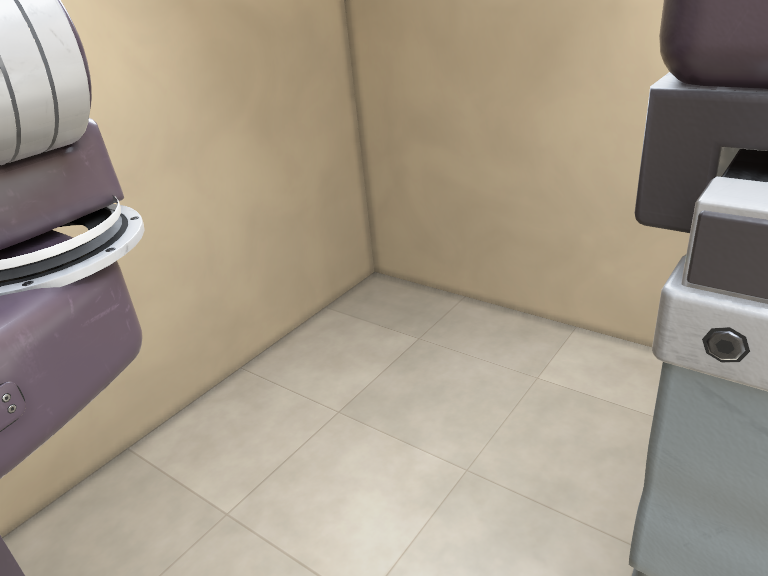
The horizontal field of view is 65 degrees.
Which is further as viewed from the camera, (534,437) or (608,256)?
(608,256)

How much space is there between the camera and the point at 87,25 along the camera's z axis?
142.8 cm

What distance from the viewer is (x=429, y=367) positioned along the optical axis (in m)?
2.006

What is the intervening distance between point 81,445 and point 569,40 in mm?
1780

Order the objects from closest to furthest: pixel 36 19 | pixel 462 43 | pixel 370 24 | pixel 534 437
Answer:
pixel 36 19 → pixel 534 437 → pixel 462 43 → pixel 370 24

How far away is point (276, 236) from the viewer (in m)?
2.095

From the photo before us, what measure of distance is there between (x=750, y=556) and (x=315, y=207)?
2183 mm

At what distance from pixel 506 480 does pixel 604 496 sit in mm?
240

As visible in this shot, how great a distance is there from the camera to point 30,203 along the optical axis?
0.354m

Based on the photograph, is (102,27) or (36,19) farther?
(102,27)

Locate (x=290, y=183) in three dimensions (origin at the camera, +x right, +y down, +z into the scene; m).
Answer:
(-0.324, -0.363, 2.090)

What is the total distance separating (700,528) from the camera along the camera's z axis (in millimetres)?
90

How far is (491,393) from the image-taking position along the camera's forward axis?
1865 millimetres

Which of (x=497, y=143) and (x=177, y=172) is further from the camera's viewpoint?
(x=497, y=143)

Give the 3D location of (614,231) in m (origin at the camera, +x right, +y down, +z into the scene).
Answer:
(0.722, -0.177, 1.886)

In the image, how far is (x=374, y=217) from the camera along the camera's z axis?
97.55 inches

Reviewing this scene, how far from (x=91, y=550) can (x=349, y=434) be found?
71.6 centimetres

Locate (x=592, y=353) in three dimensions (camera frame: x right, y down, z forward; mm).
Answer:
(690, 217, 1992)

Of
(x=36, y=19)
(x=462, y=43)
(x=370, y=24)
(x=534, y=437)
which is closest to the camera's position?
(x=36, y=19)

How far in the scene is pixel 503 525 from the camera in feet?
4.748

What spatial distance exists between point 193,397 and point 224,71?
3.352ft

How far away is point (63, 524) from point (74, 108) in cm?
158.4

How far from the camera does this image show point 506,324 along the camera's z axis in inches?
85.99
